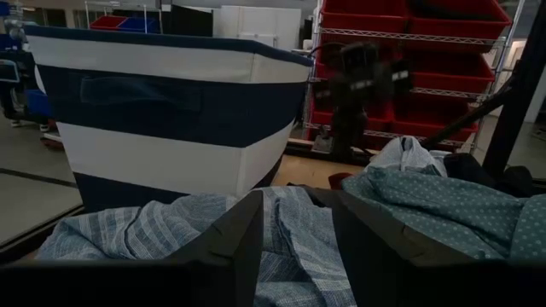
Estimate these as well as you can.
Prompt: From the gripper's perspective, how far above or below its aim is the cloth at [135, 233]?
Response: Around 0.084 meters down, I think.

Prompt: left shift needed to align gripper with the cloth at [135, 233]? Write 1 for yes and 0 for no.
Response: 1

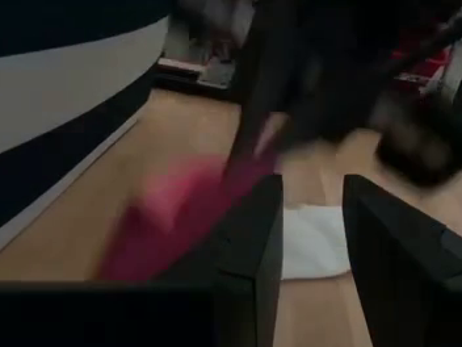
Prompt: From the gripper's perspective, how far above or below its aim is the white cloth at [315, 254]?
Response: Around 0.178 meters down, I think.

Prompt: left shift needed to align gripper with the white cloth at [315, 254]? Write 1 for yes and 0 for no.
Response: 0

